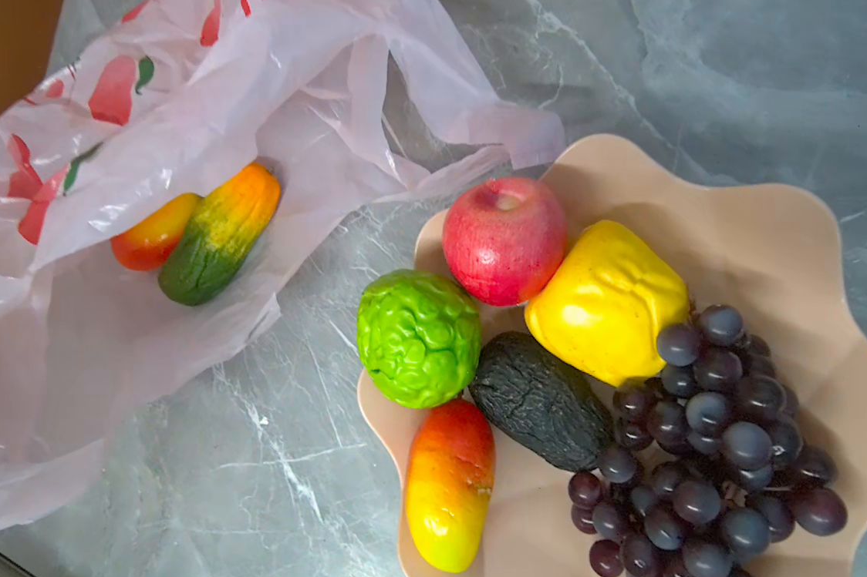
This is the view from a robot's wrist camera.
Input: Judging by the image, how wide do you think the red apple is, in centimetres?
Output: 5.9
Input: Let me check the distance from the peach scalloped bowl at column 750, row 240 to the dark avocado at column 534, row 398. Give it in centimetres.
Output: 12.5
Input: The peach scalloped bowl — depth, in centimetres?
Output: 24.8
